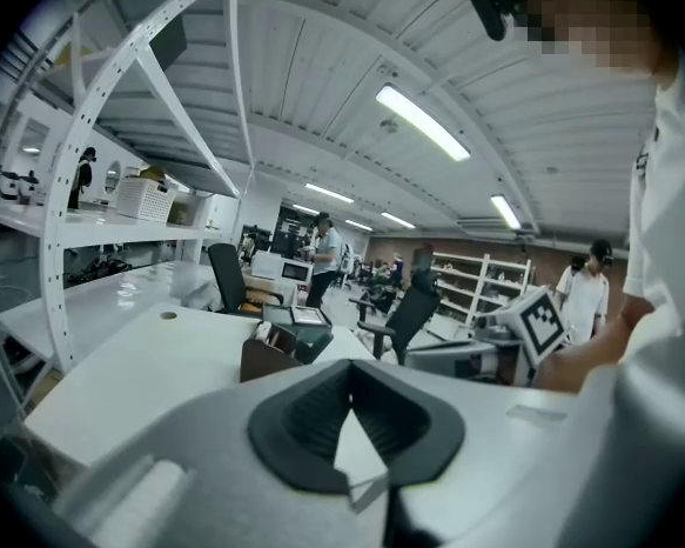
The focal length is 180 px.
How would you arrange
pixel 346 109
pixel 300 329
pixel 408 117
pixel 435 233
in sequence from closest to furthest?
1. pixel 300 329
2. pixel 408 117
3. pixel 346 109
4. pixel 435 233

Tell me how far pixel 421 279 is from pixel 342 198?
130.66 inches

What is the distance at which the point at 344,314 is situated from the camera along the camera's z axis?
326.5 cm

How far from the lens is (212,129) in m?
1.020

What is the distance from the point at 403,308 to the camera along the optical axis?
139.7 centimetres

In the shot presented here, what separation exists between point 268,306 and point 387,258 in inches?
185.59

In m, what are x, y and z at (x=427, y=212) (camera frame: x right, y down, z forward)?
(2.262, -1.651, 4.330)

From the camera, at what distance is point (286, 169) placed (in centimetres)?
398.1

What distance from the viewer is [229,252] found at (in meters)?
1.114

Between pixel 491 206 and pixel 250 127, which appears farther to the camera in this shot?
pixel 491 206

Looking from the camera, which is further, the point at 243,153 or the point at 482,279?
the point at 482,279

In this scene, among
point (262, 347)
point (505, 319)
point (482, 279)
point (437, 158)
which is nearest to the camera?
point (505, 319)

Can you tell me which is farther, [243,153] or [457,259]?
[457,259]

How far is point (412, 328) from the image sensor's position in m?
1.126

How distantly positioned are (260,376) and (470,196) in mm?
4036

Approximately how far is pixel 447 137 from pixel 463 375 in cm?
208.1

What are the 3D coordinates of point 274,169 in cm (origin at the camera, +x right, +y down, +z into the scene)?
(-172.1, -261.5, 392.2)

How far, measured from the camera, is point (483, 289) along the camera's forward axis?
3409 mm

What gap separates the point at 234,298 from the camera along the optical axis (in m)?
1.017

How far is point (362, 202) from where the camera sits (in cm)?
465.3

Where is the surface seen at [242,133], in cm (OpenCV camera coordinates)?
(-78.1, -109.0, 105.4)

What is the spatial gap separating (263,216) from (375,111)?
14.114 ft

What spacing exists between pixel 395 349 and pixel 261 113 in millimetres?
3474
